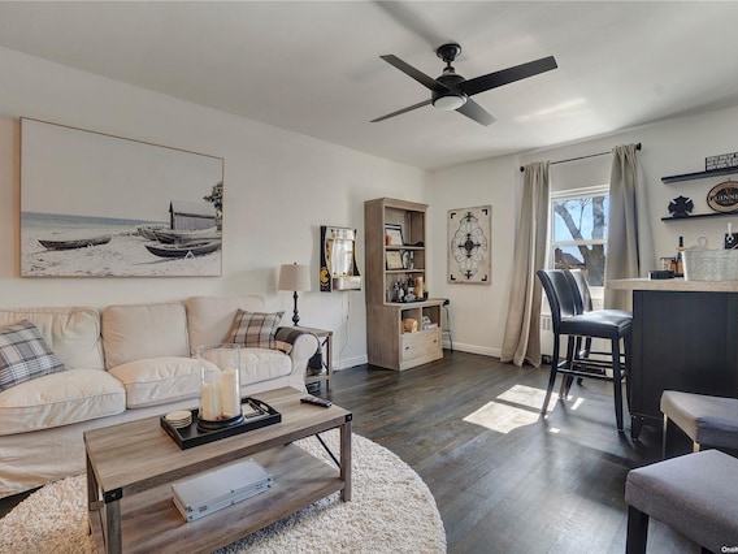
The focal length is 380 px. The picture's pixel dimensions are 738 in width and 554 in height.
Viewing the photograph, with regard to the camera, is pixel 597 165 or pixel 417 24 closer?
pixel 417 24

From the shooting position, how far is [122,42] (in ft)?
7.73

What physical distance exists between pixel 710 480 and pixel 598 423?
1.82 m

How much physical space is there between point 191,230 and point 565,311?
316 cm

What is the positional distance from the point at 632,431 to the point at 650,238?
2257 millimetres

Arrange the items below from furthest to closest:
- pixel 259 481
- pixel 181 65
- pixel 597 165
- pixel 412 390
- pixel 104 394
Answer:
pixel 597 165 → pixel 412 390 → pixel 181 65 → pixel 104 394 → pixel 259 481

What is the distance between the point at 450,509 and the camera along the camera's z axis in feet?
5.92

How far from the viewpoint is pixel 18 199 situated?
2.42m

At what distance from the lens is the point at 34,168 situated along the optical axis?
245 centimetres

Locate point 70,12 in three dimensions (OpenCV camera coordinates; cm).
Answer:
(-170, -151, 207)

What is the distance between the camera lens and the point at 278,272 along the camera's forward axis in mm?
3839

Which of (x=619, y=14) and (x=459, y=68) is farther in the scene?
(x=459, y=68)

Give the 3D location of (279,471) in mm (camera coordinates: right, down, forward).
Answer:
(-445, 963, 1848)

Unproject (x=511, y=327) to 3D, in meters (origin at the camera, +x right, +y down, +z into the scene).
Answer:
(1.74, 0.62, 4.73)

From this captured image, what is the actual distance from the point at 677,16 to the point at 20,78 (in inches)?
163

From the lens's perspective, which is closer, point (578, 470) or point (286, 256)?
point (578, 470)

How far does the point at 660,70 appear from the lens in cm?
286

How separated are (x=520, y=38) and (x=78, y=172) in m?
3.15

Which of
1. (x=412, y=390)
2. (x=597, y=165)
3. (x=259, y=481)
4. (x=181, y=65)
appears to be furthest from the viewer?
(x=597, y=165)

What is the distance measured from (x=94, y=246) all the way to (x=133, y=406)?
1.29 m

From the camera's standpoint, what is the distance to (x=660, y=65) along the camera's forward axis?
278 cm

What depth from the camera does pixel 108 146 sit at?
2760 millimetres

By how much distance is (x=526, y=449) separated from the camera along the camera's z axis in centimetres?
242
